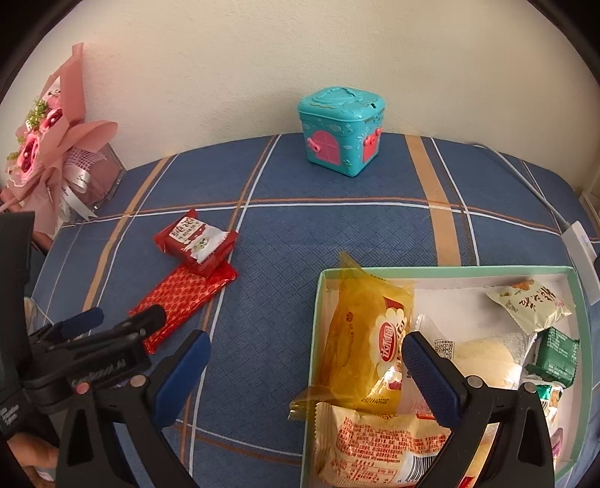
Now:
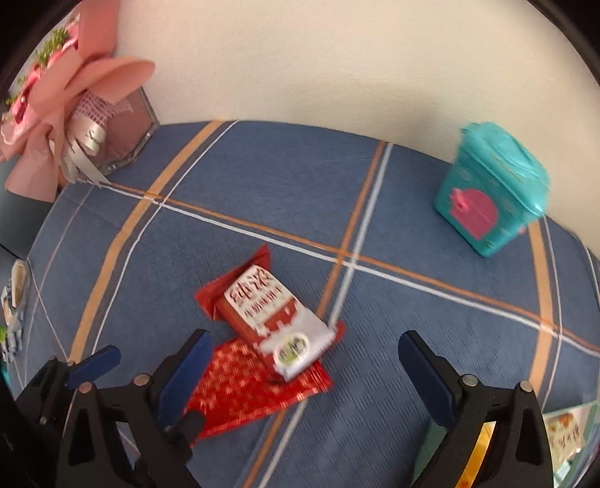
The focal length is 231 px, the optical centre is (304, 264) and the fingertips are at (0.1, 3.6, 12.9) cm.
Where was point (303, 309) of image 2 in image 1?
[209, 226]
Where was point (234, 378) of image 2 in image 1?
[178, 287]
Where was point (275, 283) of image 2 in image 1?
[196, 221]
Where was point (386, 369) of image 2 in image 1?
[272, 255]
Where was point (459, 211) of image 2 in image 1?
[317, 152]
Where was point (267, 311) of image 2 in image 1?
[190, 233]
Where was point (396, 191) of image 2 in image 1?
[279, 160]
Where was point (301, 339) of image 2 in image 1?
[206, 238]
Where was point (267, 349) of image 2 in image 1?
[188, 249]
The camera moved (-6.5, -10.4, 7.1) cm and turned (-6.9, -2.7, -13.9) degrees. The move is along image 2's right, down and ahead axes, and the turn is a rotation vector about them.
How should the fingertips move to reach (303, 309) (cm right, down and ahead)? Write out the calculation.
Match in image 1: (209, 226)
Lens distortion: small
With the camera's turn undone = (209, 226) rotated by (6.9, 2.7, 13.9) degrees = (234, 177)
Disparity in y = 177 - 309 = -132 px
Pixels from centre = 177 - 264 = -87 px
Depth = (focal length × move down - pixels from centre × move ahead) / disparity = (231 × (-10.4) - (-87) × 7.1) / (-132) = (-2402.4 - (-617.7)) / (-132) = -1784.7 / (-132) = 13.5 cm
Right of the camera = (x - centre x) × depth / focal length = (303 - 304) × 13.5 / 231 = -0.1 cm
Down from the camera = (y - centre y) × depth / focal length = (309 - 264) × 13.5 / 231 = 2.6 cm
From the fingertips = (right, down, depth) - fingertips = (-0.1, 2.6, 13.5) - (0.1, 3.6, 12.9) = (-0.2, -1.0, 0.6) cm
Between the fingers? maybe
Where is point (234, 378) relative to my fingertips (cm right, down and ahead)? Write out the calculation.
Match in image 1: (178, 287)
Lens distortion: too large to triangulate
Depth ≈ 13.0 cm
Right of the camera ≈ -4.4 cm
Down from the camera ≈ 7.3 cm
From the fingertips = (right, down, depth) - fingertips = (-4.4, 7.3, 13.0) - (0.1, 3.6, 12.9) = (-4.5, 3.7, 0.1) cm
Between the fingers? no
